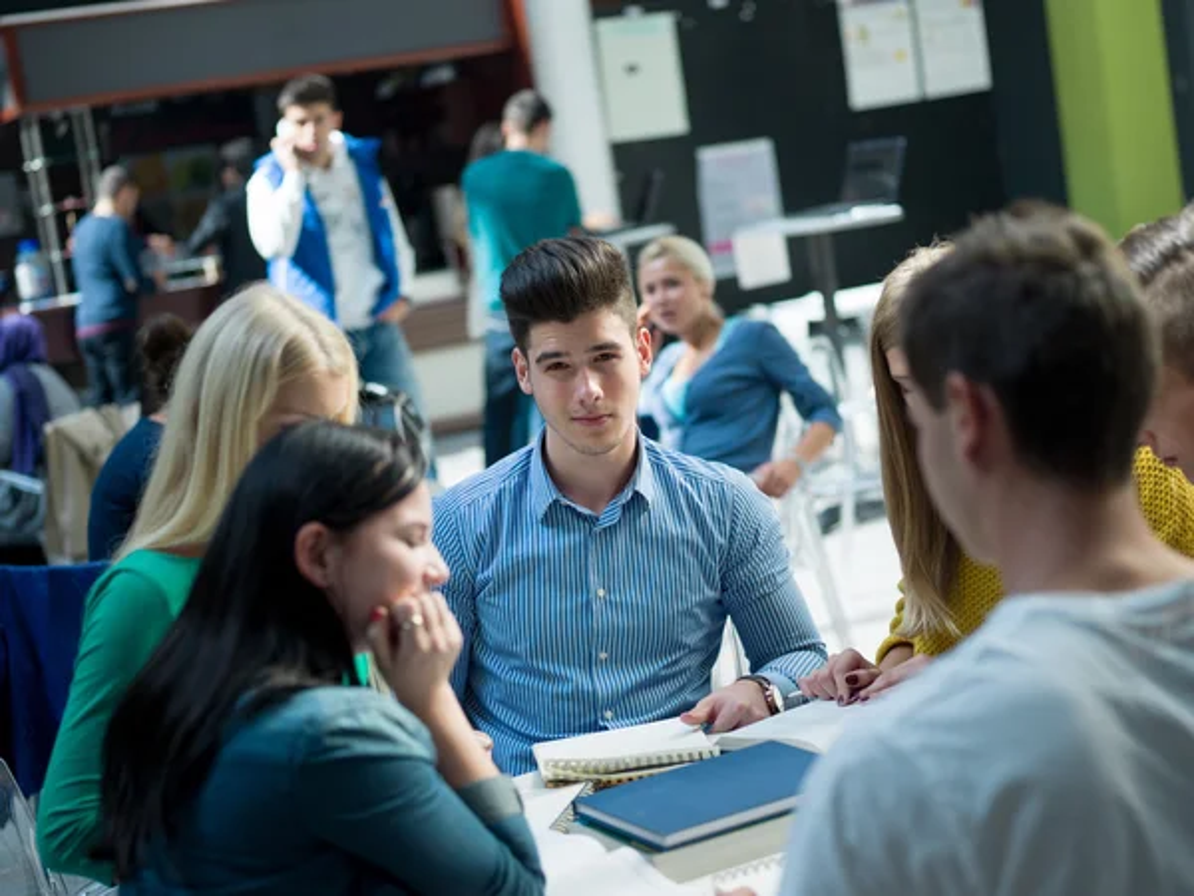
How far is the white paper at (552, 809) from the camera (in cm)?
193.6
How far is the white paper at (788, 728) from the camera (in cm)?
208.0
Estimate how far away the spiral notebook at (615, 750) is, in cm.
199.6
